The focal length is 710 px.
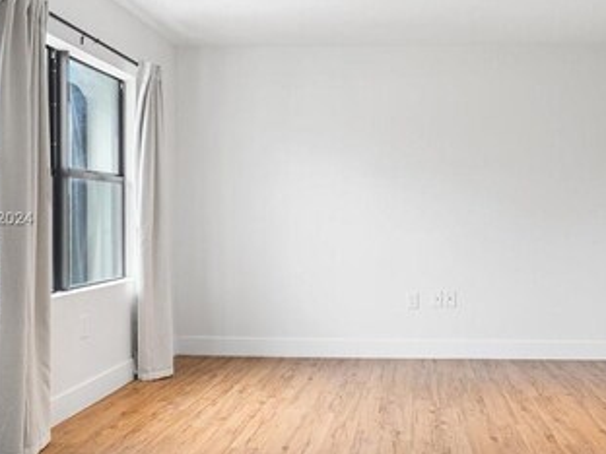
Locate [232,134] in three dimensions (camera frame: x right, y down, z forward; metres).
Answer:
(-0.58, -0.79, 6.19)

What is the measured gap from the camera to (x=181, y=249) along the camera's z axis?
628 cm

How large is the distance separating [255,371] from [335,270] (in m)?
1.08

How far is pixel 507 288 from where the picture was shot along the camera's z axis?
578cm

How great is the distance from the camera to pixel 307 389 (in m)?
4.93

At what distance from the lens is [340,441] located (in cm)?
375

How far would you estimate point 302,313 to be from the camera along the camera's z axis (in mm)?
6071

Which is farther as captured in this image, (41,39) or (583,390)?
(583,390)

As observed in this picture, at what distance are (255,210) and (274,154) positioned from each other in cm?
51

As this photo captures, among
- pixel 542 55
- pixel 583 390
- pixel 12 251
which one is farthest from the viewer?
pixel 542 55

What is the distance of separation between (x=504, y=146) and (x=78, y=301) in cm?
345

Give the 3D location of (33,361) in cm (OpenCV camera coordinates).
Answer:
(-128, 65, 367)

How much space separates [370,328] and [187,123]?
92.4 inches

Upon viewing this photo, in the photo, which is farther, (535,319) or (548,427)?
(535,319)

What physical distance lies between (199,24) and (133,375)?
8.69 feet

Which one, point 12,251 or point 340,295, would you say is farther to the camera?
point 340,295

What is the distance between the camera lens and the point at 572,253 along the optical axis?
5.69 metres

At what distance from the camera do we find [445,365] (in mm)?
5591

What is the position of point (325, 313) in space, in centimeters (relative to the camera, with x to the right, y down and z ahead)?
(20, 73, 605)

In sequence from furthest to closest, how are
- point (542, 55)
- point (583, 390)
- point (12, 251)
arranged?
1. point (542, 55)
2. point (583, 390)
3. point (12, 251)

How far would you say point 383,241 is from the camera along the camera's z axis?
5961mm

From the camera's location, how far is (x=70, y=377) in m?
4.47

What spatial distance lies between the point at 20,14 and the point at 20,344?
156cm
